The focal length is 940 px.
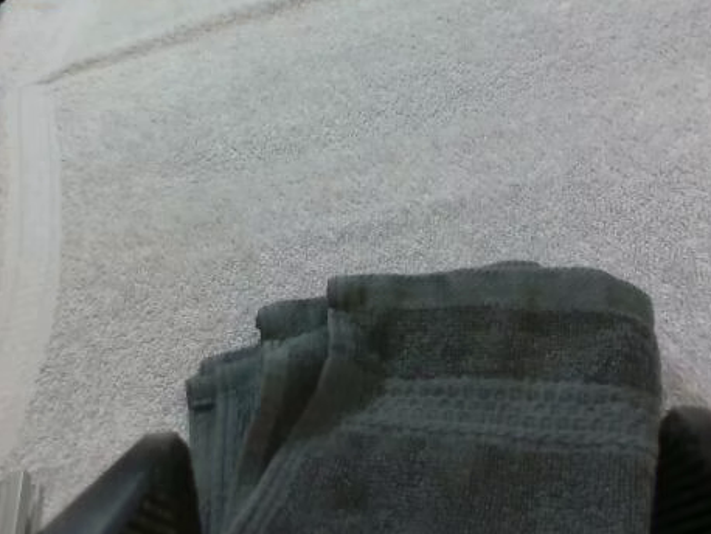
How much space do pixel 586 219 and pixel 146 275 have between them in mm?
179

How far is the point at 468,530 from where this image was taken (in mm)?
278

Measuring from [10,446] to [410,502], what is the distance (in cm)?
16.5

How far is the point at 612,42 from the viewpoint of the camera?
423 millimetres

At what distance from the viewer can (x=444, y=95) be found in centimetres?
42.3

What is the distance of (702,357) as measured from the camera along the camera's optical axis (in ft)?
1.046

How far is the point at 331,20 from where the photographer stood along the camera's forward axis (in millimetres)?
475

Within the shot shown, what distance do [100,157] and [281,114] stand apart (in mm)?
89

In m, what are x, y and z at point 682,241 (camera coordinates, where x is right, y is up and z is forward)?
(0.121, 0.010, 0.349)

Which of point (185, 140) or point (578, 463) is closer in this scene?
point (578, 463)

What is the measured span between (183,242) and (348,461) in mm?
141

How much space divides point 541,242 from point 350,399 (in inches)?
4.02

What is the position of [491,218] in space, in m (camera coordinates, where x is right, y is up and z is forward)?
(0.054, 0.019, 0.373)

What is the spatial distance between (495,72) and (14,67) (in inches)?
10.82

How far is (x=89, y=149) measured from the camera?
45.5 cm

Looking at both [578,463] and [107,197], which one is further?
[107,197]

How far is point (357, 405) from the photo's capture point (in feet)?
1.022

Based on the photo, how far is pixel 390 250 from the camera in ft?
1.223

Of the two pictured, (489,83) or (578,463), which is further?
(489,83)

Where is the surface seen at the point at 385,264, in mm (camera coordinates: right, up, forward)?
(12, 1, 369)

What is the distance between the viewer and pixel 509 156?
392 millimetres
